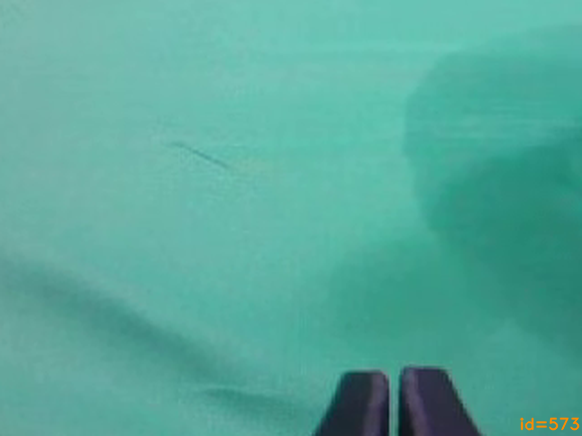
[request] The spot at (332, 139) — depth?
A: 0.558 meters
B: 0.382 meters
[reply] B
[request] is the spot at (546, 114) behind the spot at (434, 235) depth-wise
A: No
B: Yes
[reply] B
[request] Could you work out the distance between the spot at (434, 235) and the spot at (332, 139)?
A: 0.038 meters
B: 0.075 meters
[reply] B
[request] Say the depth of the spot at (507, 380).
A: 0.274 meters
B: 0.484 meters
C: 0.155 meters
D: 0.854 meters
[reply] A
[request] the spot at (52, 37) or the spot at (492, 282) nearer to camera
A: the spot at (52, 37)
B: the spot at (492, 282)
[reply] B
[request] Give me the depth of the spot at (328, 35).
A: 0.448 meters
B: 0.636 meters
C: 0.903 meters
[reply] A
